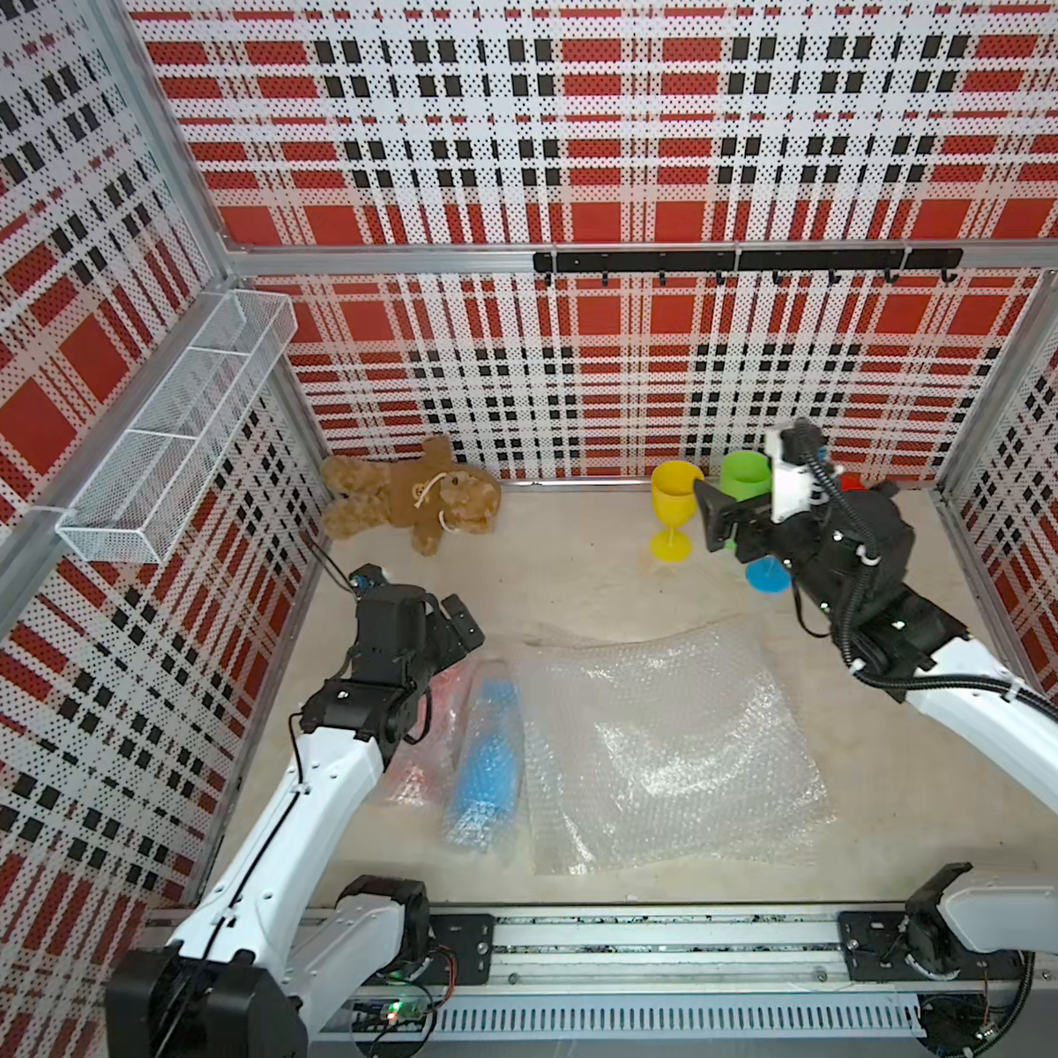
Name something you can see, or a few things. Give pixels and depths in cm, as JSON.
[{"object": "black hook rail", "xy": [777, 261], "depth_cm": 90.1}, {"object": "white wire mesh basket", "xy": [122, 506], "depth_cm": 69.7}, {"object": "brown teddy bear", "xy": [429, 495], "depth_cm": 111.5}]
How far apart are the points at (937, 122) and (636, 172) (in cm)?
37.5
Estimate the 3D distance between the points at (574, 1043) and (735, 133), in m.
1.077
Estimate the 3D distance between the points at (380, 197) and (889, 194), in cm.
68.0
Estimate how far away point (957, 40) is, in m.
0.736
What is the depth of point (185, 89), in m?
0.765
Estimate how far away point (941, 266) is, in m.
0.900
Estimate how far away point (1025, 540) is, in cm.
105.2
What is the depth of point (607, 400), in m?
1.147
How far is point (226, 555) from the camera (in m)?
0.944
